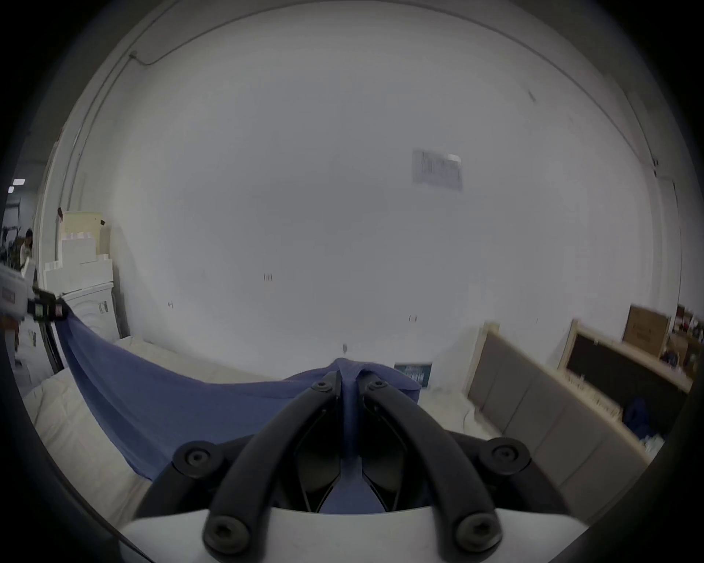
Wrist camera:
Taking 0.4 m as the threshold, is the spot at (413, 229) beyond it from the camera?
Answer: Yes
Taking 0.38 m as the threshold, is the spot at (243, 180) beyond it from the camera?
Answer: Yes
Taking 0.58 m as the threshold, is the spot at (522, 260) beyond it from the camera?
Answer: Yes
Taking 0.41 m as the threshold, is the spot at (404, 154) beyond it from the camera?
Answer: Yes
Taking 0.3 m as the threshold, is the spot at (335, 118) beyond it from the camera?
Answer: Yes
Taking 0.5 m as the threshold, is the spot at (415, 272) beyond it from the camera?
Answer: Yes
